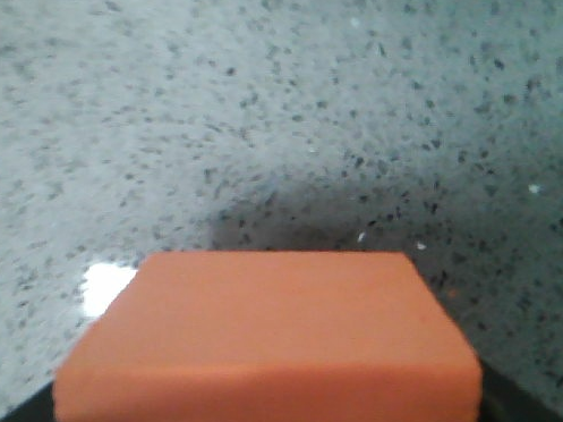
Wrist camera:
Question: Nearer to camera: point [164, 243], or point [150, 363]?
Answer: point [150, 363]

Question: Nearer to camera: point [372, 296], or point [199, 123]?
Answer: point [372, 296]

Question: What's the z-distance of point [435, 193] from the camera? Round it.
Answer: 15 cm

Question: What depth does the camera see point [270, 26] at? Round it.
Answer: 15 cm

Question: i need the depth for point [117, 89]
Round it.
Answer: 16 cm

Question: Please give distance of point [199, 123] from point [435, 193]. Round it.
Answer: 7 cm

